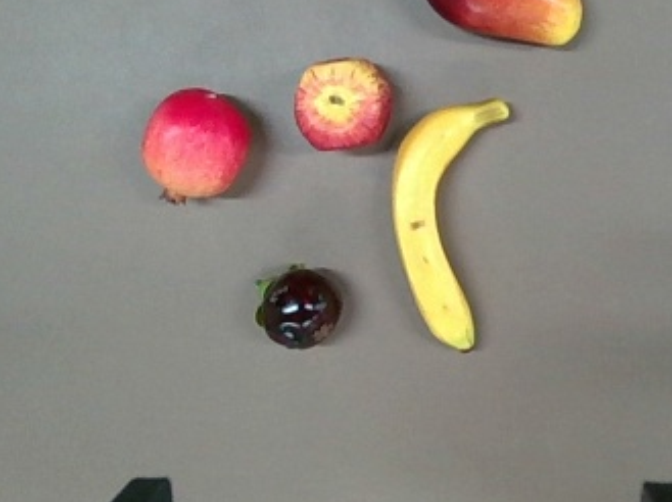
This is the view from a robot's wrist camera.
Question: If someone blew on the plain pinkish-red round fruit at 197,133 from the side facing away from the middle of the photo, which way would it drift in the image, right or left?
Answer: Right.

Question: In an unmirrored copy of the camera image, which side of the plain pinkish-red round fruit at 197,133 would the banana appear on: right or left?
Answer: Right.

